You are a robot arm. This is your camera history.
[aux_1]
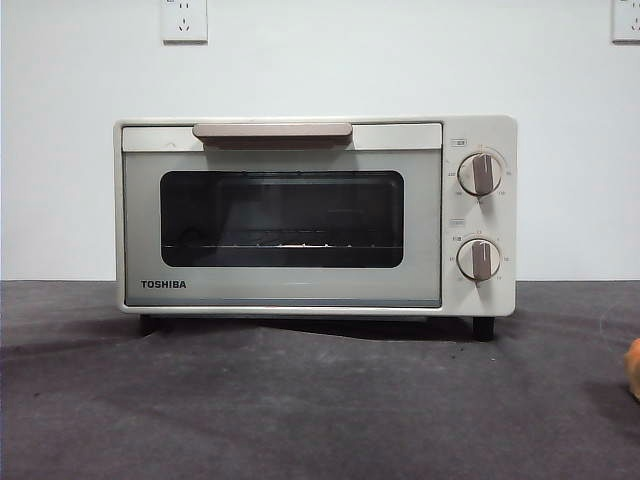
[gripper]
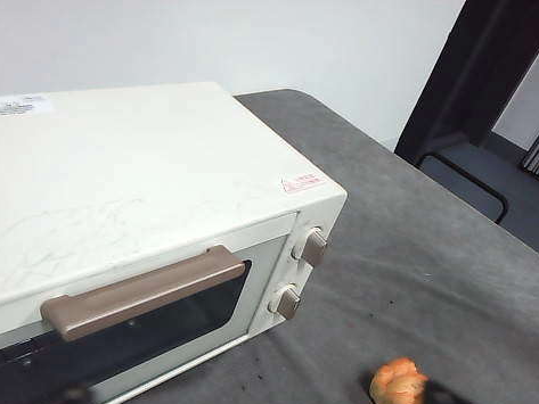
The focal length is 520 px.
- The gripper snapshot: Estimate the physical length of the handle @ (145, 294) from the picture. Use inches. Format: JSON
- {"answer_in": 5.3}
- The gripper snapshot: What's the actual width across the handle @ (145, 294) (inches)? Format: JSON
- {"answer_in": 1.0}
